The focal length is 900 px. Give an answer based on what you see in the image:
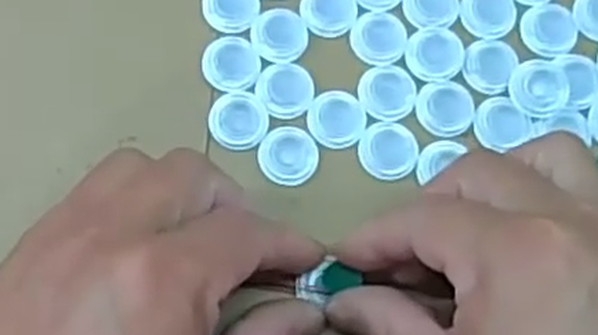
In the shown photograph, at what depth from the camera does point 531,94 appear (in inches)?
14.09

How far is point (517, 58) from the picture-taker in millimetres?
366

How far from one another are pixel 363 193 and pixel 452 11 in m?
0.085

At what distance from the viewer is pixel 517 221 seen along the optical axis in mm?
266

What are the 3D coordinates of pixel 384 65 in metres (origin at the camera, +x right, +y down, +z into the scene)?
(0.034, -0.041, 0.360)

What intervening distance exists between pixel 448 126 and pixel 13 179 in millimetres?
172

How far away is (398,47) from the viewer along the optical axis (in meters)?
0.363

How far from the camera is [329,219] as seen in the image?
34.4 centimetres

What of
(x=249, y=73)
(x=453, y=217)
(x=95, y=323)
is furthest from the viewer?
(x=249, y=73)

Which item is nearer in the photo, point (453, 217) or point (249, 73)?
point (453, 217)

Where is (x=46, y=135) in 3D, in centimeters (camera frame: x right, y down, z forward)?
(-10.1, -1.3, 35.5)

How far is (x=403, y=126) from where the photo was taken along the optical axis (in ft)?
1.169

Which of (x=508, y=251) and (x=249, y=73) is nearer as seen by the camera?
(x=508, y=251)

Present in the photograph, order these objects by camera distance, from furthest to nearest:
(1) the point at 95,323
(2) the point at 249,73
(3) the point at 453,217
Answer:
(2) the point at 249,73
(3) the point at 453,217
(1) the point at 95,323

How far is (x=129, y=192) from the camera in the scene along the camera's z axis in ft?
0.955

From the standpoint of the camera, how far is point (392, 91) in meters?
0.358

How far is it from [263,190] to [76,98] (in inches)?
3.43

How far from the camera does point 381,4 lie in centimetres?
36.7

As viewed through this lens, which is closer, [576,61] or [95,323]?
[95,323]

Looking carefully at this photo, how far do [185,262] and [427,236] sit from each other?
0.250ft

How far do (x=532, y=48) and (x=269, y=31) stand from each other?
0.348ft

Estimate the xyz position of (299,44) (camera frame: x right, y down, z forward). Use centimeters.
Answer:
(0.0, -4.9, 35.9)

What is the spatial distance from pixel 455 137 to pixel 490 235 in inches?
3.78
